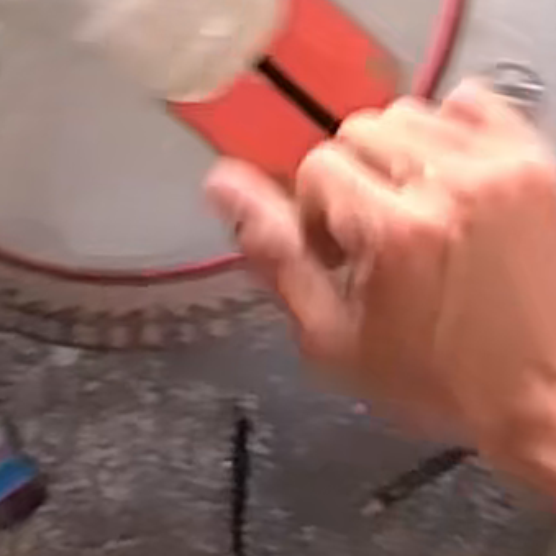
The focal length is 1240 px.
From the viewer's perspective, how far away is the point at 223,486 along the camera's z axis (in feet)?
1.95

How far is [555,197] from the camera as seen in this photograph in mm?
392

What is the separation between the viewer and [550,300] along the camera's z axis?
39.1 centimetres

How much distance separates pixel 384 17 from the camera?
48.5 centimetres

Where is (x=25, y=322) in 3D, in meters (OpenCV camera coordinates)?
(-0.108, 0.019, 0.532)

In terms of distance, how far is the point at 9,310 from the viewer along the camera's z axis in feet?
1.74

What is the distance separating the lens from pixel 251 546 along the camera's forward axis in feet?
1.95

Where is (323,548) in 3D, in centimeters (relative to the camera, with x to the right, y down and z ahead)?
(2.2, 13.0, 59.7)

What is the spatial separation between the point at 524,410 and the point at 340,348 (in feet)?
0.20

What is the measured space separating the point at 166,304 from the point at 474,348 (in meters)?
0.19

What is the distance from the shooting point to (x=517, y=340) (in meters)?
0.38

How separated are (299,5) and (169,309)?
0.14m

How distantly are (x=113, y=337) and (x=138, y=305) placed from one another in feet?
0.06

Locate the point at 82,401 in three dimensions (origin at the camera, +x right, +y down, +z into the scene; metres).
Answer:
(-0.092, 0.058, 0.586)

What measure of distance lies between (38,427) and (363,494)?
0.16 meters

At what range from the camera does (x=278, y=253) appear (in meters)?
0.40

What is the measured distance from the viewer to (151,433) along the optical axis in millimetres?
591
